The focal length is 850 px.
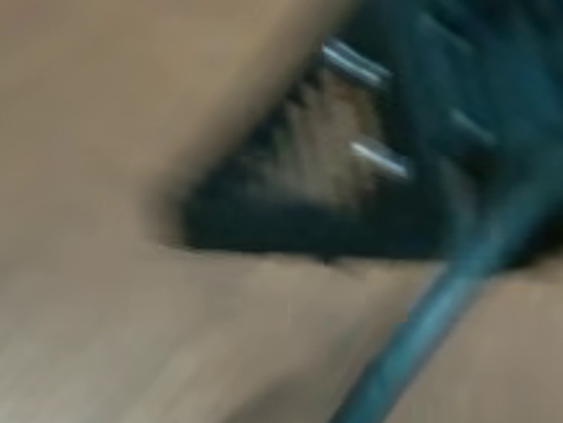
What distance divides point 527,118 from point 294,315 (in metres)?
0.330

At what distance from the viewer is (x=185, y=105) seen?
60.1 centimetres

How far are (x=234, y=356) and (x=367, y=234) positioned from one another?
30.2 cm

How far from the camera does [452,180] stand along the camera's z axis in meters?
0.170

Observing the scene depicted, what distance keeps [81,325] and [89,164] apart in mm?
123

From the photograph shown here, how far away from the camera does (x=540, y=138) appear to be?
182 mm

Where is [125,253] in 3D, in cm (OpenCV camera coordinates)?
(-9.2, 2.5, 49.7)

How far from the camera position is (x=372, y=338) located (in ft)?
1.655

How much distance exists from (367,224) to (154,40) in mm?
490

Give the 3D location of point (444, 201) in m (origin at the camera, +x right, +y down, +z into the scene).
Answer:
(0.032, -0.002, 0.170)

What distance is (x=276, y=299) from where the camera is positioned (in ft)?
1.653

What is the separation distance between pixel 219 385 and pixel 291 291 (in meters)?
0.085

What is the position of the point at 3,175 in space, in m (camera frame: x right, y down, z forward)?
(-0.169, -0.022, 0.510)

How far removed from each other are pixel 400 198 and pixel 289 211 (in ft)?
0.091

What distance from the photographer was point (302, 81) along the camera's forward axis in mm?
196

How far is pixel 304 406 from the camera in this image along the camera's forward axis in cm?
45.9

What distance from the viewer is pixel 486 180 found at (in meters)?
0.174

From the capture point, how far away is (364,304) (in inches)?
20.51
